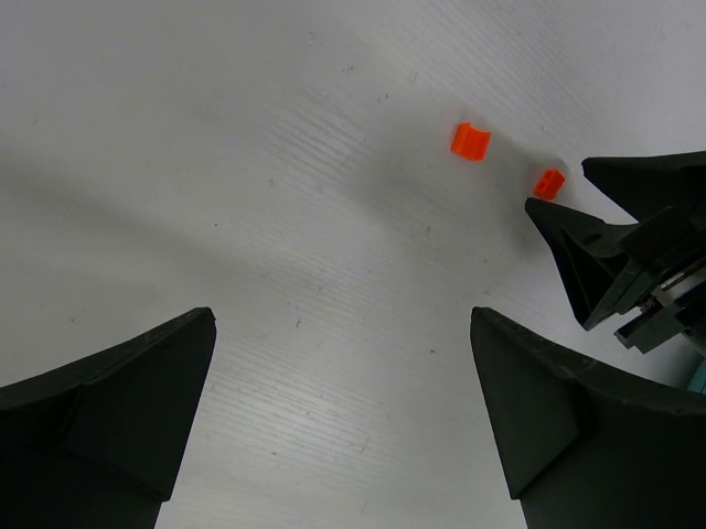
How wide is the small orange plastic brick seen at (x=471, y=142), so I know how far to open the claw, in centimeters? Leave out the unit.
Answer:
2
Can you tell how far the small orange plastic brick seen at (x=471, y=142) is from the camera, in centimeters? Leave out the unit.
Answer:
23
